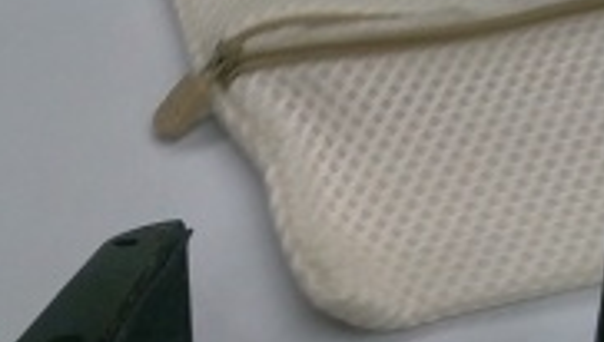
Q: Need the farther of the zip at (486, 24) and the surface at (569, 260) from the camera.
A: zip at (486, 24)
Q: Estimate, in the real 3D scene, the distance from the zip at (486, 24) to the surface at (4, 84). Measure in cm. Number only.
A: 12.6
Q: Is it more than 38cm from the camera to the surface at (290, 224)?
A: No
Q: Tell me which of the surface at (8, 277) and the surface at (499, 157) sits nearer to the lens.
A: surface at (8, 277)
